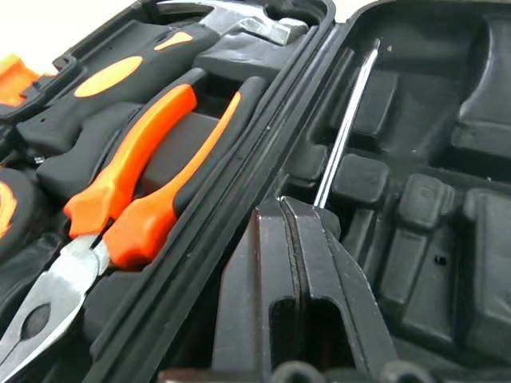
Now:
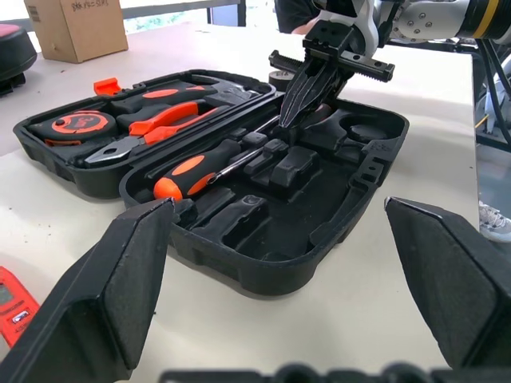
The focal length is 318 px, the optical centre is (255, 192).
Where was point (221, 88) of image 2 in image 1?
[224, 26]
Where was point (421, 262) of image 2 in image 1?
on the gripper
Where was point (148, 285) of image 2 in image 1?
on the gripper
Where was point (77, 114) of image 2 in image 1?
out of view
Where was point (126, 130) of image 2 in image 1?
[63, 206]
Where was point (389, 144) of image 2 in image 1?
out of view
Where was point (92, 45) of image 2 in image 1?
out of view
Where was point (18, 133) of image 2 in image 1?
out of view
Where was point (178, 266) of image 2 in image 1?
out of view
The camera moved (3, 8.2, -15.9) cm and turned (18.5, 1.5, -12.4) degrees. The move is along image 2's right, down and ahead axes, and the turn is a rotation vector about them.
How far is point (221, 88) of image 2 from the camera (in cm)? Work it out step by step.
Match in image 1: (224, 26)
Lens distortion: small
Without the rotation = (224, 26) rotated by (-18.5, -1.5, 12.4) degrees = (242, 137)
Disparity in y = 137 − 88 = 49 px
Pixels from centre = 137 − 192 = -55 px
Depth = (focal length × move down − pixels from centre × move ahead) / disparity = (318 × 8.2 − (-55) × (-15.9)) / 49 = (2607.6 − 874.5) / 49 = 1733.1 / 49 = 35.4 cm
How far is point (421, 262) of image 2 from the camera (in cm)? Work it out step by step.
Match in image 1: it moves with the camera, so can't triangulate
Estimated depth ≈ 8.2 cm
